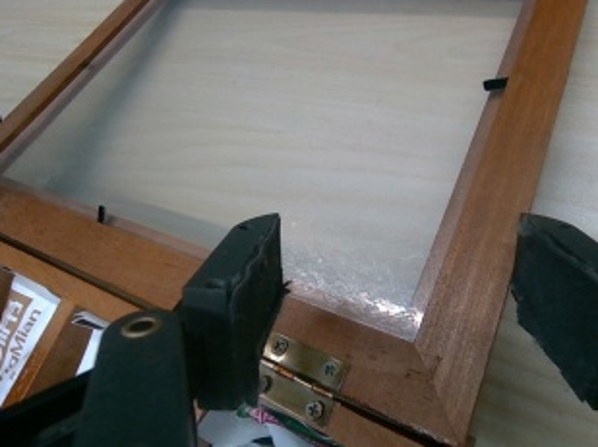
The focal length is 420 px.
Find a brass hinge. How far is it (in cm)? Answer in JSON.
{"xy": [302, 374], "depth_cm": 10.4}
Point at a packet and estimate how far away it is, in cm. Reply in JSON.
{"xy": [31, 302], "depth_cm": 16.5}
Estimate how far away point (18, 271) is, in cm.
15.1
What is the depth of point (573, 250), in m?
0.076
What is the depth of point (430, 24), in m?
0.199
